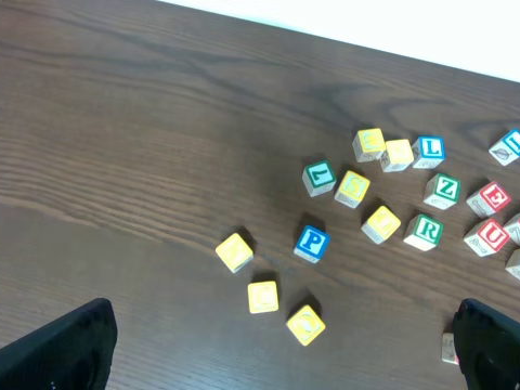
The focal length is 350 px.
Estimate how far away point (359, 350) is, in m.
0.386
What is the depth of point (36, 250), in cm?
40.3
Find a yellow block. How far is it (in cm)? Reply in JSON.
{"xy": [263, 302], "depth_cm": 36.8}
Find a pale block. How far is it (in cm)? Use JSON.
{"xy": [367, 144], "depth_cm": 43.6}
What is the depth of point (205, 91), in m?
0.486
